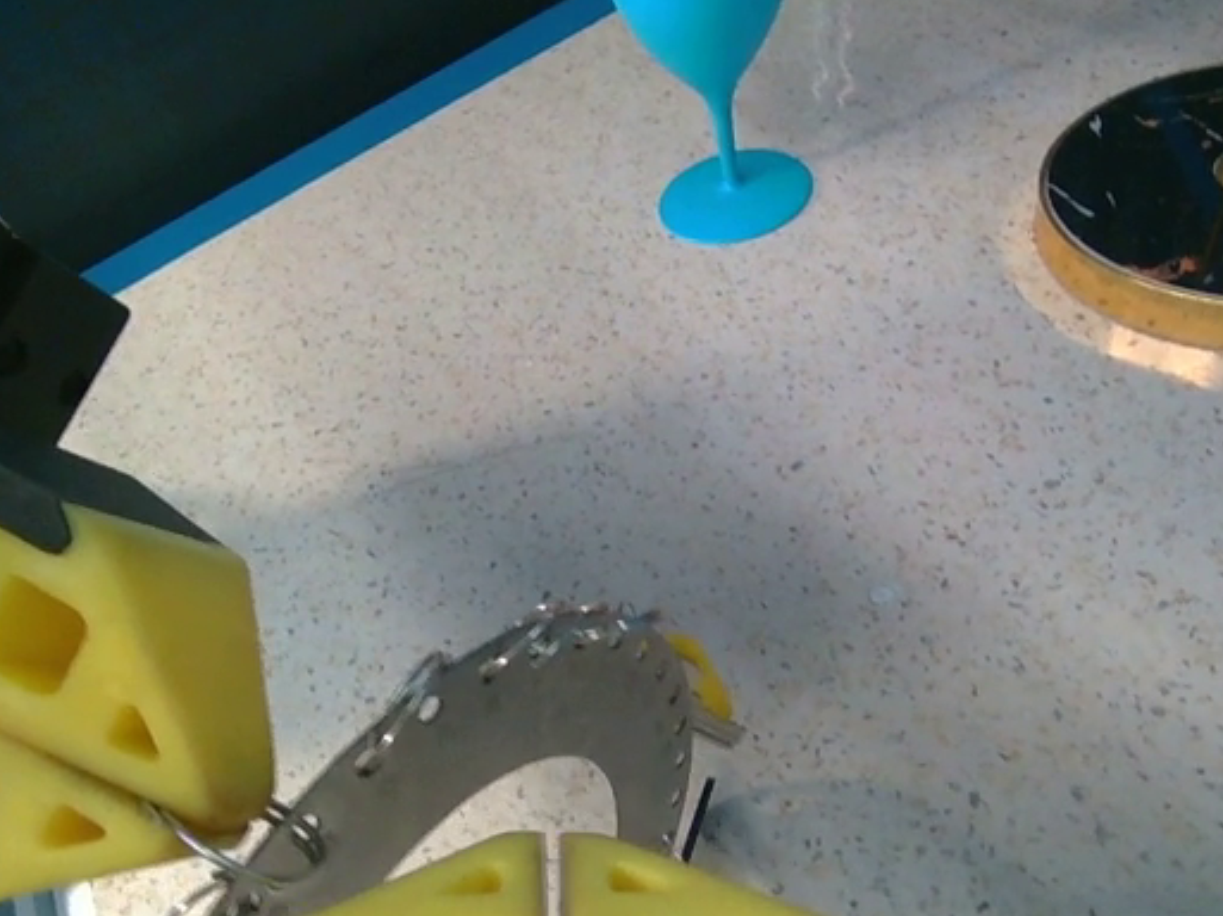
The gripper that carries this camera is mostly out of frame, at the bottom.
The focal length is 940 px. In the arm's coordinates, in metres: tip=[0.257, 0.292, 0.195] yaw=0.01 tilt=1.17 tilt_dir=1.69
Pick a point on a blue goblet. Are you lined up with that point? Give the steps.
Blue goblet: pixel (704, 10)
Spot straight below the gripper: below the image
Offset right in the image ≈ 0.049 m
Offset up in the image ≈ 0.353 m
Image right, in the arm's axes = (cos(yaw), sin(yaw)) = (cos(0.01), sin(0.01)) = (1.000, 0.010)
Image up, in the arm's axes = (-sin(yaw), cos(yaw)) = (-0.010, 1.000)
Move = offset right × image right + offset up × image up = 0.049 × (1.000, 0.010) + 0.353 × (-0.010, 1.000) = (0.045, 0.353) m
Goal = tip + move = (0.257, 0.292) + (0.045, 0.353) = (0.302, 0.645) m
Distance to move = √(0.045² + 0.353²) = 0.356 m
Lined up (within 0.02 m)? 0.356 ≥ 0.02, so no
